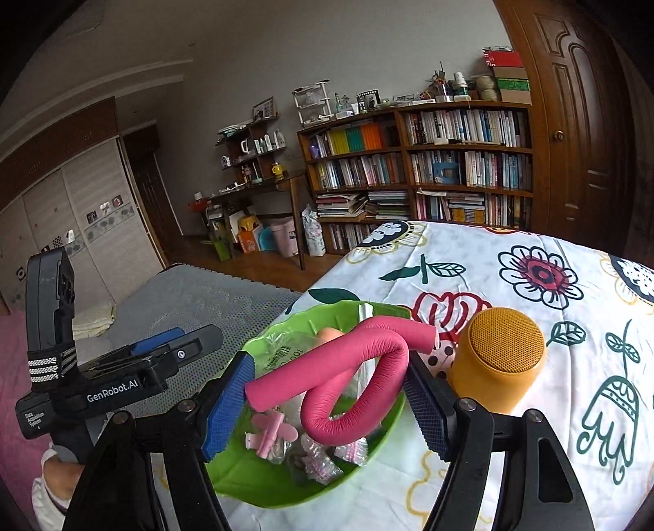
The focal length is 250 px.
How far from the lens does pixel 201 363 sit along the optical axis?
781 millimetres

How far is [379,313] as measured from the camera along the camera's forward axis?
262 millimetres

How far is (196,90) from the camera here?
2186 millimetres

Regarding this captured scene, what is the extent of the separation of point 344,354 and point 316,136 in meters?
1.98

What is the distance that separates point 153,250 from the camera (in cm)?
259.1

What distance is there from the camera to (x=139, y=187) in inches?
135.90

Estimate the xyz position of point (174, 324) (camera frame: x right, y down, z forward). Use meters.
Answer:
(-0.739, 0.177, 1.030)

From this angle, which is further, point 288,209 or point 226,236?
point 226,236

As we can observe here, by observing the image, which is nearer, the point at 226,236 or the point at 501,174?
the point at 501,174

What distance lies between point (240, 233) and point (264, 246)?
345 mm

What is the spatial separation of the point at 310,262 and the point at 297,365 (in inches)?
80.91

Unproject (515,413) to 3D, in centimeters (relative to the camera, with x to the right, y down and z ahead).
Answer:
(16.6, 11.2, 15.7)

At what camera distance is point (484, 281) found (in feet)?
1.00

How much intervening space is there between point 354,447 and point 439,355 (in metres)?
0.14

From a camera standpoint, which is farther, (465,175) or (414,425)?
(465,175)

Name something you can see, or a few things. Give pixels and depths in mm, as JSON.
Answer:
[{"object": "yellow cylindrical speaker", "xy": [499, 360], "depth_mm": 129}, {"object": "bent pink foam roller", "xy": [348, 368], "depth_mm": 103}, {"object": "green bowl", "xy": [233, 486], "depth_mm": 143}]

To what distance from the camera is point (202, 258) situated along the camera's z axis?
9.690 ft

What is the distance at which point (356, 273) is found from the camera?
0.40m
